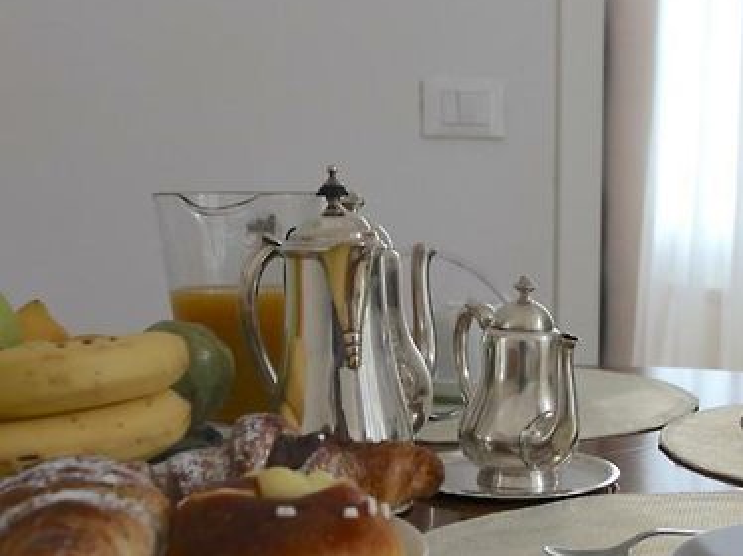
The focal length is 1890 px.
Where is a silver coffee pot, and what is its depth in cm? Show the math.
Pixel: (346, 326)
Edge pixels: (330, 167), (374, 441)
Span in the image = √((374 - 330)² + (441 - 167)²) = 278 px
Real span ≈ 17.9 cm
Depth = focal length · real span / span in the image = 1890 · 17.9 / 278 = 121.7 cm
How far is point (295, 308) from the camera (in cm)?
122.8
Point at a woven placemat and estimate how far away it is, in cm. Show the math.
Pixel: (604, 406)
Edge pixels: (420, 431), (694, 396)
Span in the image = √((694 - 420)² + (431 - 396)²) = 276 px
Real span ≈ 22.3 cm
Depth = focal length · real span / span in the image = 1890 · 22.3 / 276 = 152.7 cm
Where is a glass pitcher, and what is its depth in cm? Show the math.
Pixel: (219, 271)
Edge pixels: (219, 191), (243, 414)
Span in the image = √((243 - 219)² + (414 - 191)²) = 224 px
Real span ≈ 17.0 cm
Depth = focal length · real span / span in the image = 1890 · 17.0 / 224 = 143.4 cm
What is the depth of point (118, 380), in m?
1.152
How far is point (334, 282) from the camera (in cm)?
120.3
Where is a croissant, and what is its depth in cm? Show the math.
Pixel: (304, 453)
Edge pixels: (157, 465), (442, 467)
Span in the image = √((442 - 157)² + (467 - 465)²) = 285 px
Real span ≈ 16.1 cm
Depth = focal length · real span / span in the image = 1890 · 16.1 / 285 = 106.8 cm
